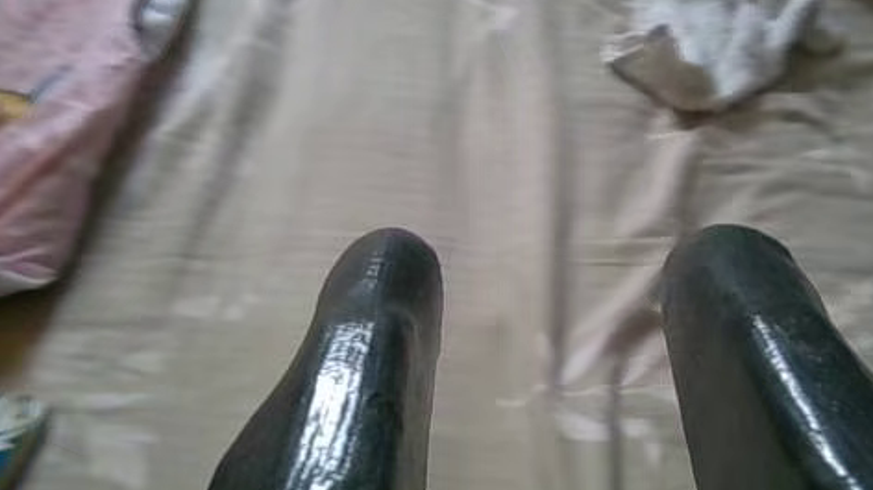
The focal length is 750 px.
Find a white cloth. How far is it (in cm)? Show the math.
Location: (707, 43)
Edge pixels: (603, 52), (839, 30)
Apparent size = √((839 - 603)² + (52 - 30)²) = 237 px
Real size ≈ 20.2 cm
Depth = focal length × real size / apparent size = 750 × 20.2 / 237 = 63.9 cm
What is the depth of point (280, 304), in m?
0.449
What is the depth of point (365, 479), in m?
0.058
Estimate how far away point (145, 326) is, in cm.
43.5
